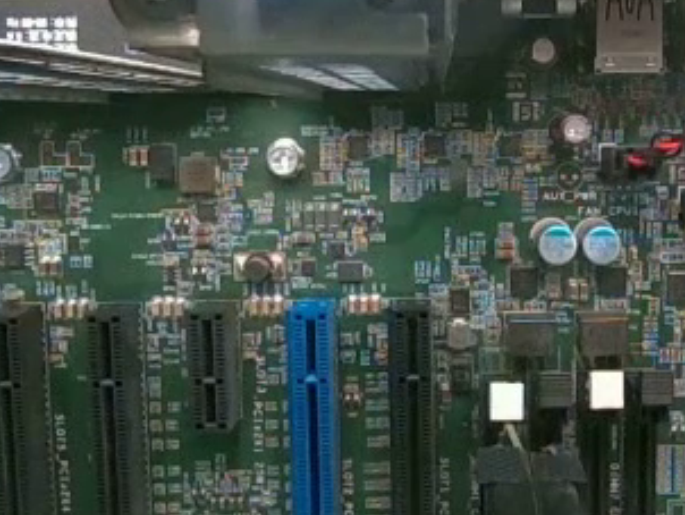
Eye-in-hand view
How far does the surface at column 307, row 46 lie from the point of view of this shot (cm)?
7.9 centimetres.
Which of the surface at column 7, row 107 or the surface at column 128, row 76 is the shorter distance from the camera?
Should be the surface at column 128, row 76.
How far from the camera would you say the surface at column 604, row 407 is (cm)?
I'd say 17.0 centimetres.
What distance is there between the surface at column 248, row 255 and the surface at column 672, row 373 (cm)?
~9.0 centimetres
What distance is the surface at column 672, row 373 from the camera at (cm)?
About 17.1 centimetres from the camera.
